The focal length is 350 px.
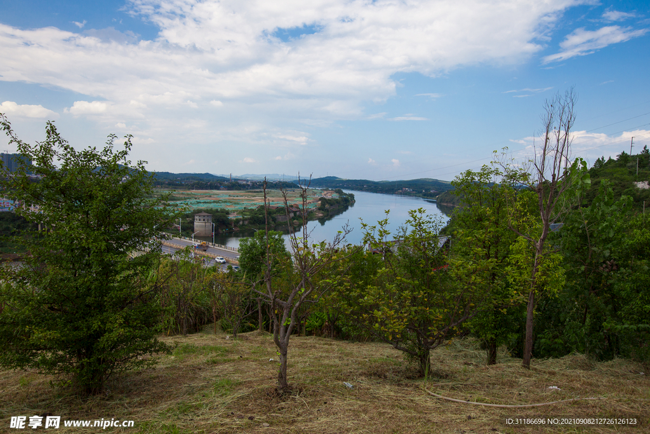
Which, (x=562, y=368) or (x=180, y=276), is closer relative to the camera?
(x=562, y=368)

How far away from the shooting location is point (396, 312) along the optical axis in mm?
5645

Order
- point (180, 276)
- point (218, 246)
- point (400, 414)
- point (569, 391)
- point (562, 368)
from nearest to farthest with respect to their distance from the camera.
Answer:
point (400, 414), point (569, 391), point (562, 368), point (180, 276), point (218, 246)

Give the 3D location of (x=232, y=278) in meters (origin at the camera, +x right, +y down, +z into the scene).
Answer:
(-3.37, 2.25, 12.92)

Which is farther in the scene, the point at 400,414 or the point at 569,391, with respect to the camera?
the point at 569,391

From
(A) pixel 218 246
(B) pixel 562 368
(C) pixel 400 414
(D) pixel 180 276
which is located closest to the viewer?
(C) pixel 400 414

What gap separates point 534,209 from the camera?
9.37 metres

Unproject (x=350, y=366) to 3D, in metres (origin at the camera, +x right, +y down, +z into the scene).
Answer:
(0.49, 2.92, 6.92)

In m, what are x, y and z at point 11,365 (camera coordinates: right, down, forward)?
(-3.94, 1.87, 4.45)

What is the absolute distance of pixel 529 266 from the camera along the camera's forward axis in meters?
6.21

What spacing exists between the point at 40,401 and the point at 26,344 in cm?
110

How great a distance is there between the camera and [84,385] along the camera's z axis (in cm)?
499

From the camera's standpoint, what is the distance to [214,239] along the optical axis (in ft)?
184

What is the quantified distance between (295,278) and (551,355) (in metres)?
6.92

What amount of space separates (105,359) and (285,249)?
872cm

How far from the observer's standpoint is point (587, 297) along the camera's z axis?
316 inches

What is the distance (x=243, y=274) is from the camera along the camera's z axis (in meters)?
16.0

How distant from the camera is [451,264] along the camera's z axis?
17.6 feet

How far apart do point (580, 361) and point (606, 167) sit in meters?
46.6

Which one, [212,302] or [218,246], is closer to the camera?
[212,302]

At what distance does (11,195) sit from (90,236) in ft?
4.19

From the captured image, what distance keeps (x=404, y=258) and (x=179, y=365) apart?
4.84 meters

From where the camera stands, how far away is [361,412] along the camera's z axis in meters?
4.51
